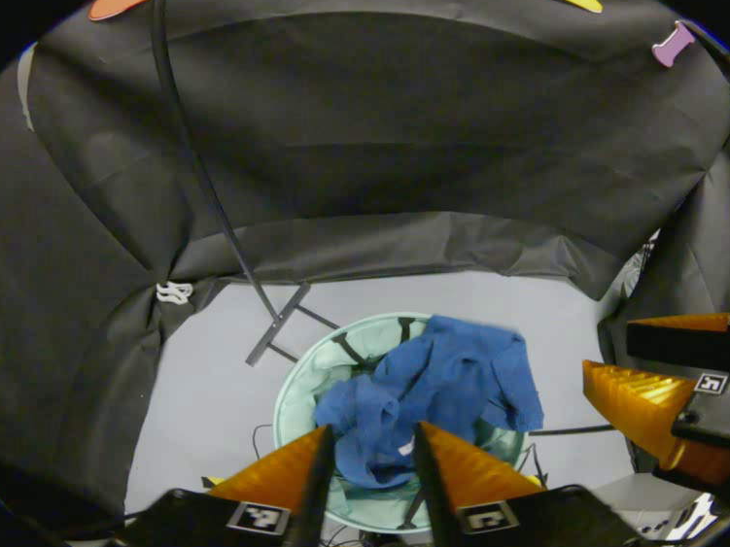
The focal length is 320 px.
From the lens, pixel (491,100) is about 18.2 inches away.
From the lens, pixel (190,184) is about 23.6 inches away.
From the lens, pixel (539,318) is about 36.3 inches away.
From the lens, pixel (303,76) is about 15.6 inches away.
